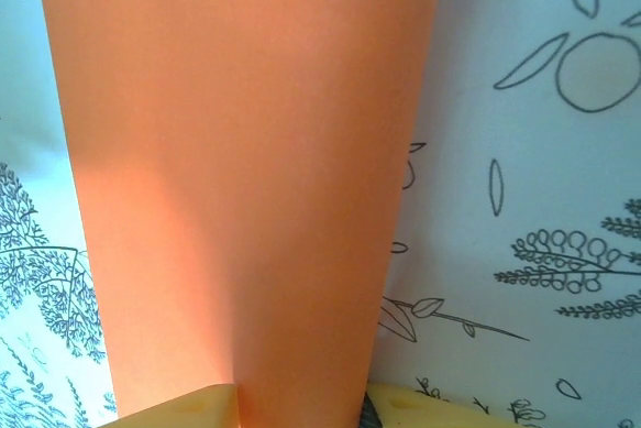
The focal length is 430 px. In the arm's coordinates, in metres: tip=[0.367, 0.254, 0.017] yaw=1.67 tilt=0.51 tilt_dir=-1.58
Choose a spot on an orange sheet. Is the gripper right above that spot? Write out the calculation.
Orange sheet: pixel (239, 108)
Where the gripper would land: (297, 401)
Error right in the image ≈ -0.007 m
Error up in the image ≈ 0.061 m
Image right, in the arm's axes = (cos(yaw), sin(yaw)) = (cos(1.67), sin(1.67)) = (-0.099, 0.995)
Image up, in the arm's axes = (-sin(yaw), cos(yaw)) = (-0.995, -0.099)
Move = error right × image right + error up × image up = -0.007 × (-0.099, 0.995) + 0.061 × (-0.995, -0.099) = (-0.060, -0.013) m
Goal = tip + move = (0.367, 0.254) + (-0.060, -0.013) = (0.307, 0.241) m
Length of the move = √((-0.060)² + (-0.013)²) = 0.061 m
Lined up (within 0.02 m)? 0.061 ≥ 0.02, so no
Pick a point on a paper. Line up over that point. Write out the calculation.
Paper: pixel (23, 377)
Where the gripper would land: (297, 401)
Error right in the image ≈ -0.137 m
Error up in the image ≈ -0.054 m (measured in the arm's xy plane; from this camera angle, the point appears above the landing spot)
Image right, in the arm's axes = (cos(yaw), sin(yaw)) = (cos(1.67), sin(1.67)) = (-0.099, 0.995)
Image up, in the arm's axes = (-sin(yaw), cos(yaw)) = (-0.995, -0.099)
Move = error right × image right + error up × image up = -0.137 × (-0.099, 0.995) + (-0.054) × (-0.995, -0.099) = (0.067, -0.131) m
Goal = tip + move = (0.367, 0.254) + (0.067, -0.131) = (0.434, 0.123) m
Length of the move = √(0.067² + (-0.131)²) = 0.147 m
Lined up before moving (within 0.02 m)? 0.147 ≥ 0.02, so no
